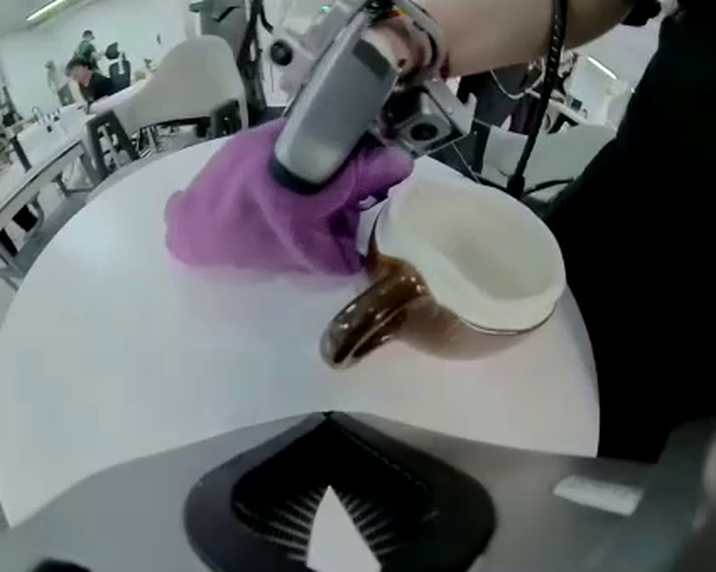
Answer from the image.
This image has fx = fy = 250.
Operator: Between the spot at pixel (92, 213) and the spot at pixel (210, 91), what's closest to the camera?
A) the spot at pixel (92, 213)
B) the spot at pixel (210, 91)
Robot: A
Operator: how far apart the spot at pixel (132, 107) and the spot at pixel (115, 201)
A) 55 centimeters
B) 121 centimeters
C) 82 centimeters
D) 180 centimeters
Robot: C
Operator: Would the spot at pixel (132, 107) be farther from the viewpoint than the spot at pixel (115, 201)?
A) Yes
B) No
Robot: A
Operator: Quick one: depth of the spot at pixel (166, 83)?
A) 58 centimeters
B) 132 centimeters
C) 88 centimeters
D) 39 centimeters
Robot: A
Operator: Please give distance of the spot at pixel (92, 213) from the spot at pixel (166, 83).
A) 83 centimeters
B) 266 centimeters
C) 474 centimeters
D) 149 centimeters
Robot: A
